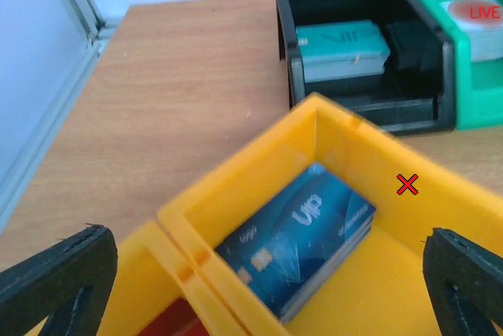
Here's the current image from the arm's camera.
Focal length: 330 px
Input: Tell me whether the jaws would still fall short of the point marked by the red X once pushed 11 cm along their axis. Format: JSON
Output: {"estimate": false}
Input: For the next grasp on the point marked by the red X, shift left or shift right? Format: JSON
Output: {"estimate": "right"}
